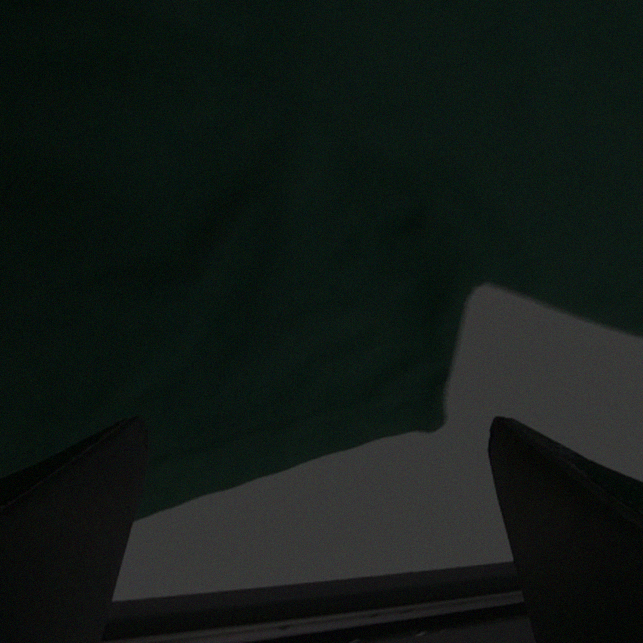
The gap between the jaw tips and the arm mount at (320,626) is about 17cm.
